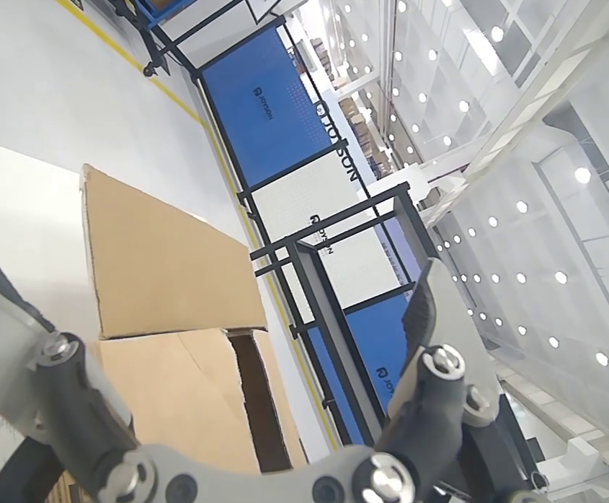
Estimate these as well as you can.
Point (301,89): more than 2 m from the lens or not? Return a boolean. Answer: True
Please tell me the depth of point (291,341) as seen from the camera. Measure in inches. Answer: Depth: 123.3 in.
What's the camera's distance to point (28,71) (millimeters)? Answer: That's 1268 mm.
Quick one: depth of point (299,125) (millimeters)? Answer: 3297 mm or so.
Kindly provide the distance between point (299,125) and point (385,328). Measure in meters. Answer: It's about 2.004 m.
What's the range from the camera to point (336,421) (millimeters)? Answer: Roughly 3045 mm from the viewpoint.
